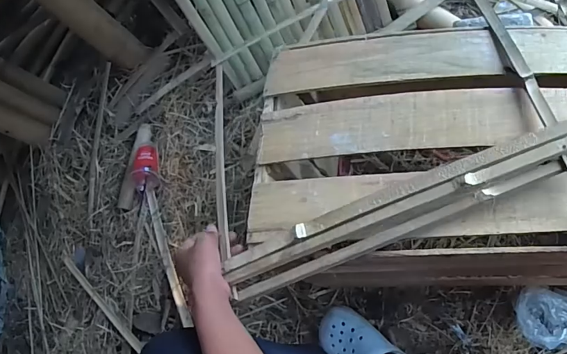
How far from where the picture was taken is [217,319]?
50.3 cm

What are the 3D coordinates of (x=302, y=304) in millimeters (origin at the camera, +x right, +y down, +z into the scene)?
(35, 280, 919)

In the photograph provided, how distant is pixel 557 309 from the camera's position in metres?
0.64

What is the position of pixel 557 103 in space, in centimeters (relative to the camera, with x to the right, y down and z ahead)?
(37.5, -12.0, 50.9)

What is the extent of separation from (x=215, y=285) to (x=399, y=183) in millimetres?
277

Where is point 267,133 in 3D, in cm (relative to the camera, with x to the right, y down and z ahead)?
(-2.7, -6.8, 67.8)

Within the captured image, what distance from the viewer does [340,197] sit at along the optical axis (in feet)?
1.92

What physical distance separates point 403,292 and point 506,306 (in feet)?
0.72

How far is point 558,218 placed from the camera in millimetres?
453

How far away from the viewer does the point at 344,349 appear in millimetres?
785

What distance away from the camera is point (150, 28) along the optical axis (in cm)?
143.7

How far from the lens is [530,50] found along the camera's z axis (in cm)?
55.1

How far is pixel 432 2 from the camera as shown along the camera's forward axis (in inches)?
37.87

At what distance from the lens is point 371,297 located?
0.85 metres
